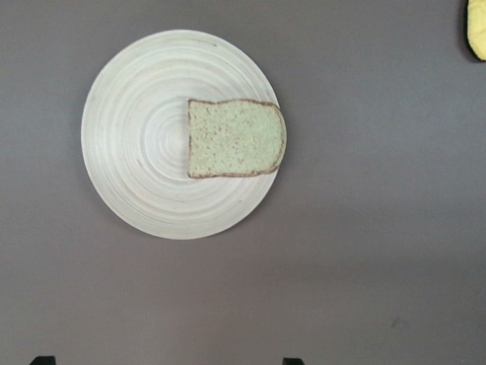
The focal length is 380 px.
Operator: In relation to the plate at column 134, row 127, is the slice right or left in the image?
Robot: Right.
Operator: Would the slice be too wide for fingers opened to 0.058m?
Robot: Yes.
